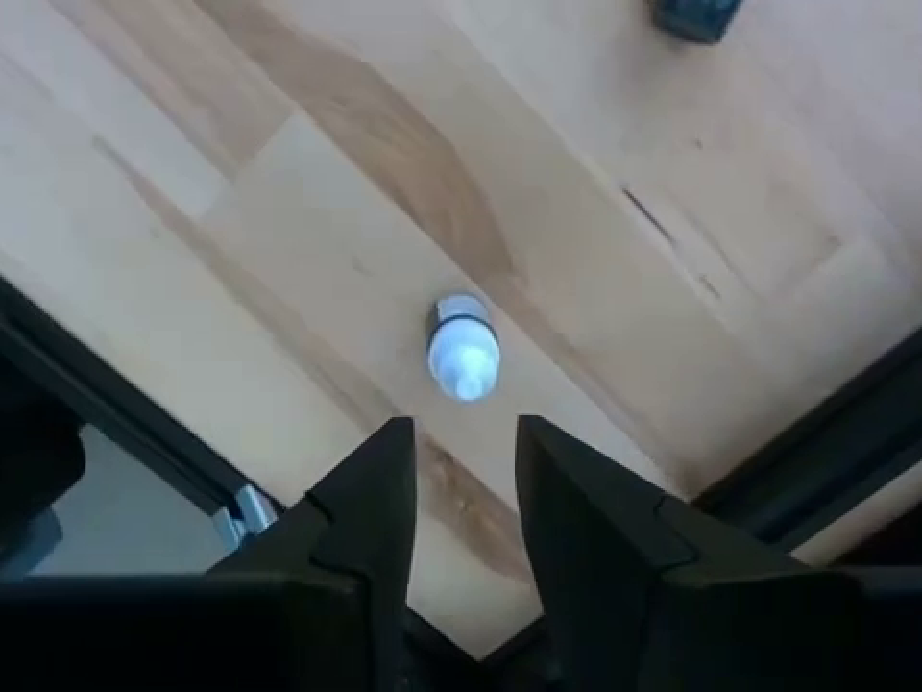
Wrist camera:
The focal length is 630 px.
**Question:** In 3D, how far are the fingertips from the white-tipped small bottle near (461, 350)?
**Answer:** Estimated at 49 mm.

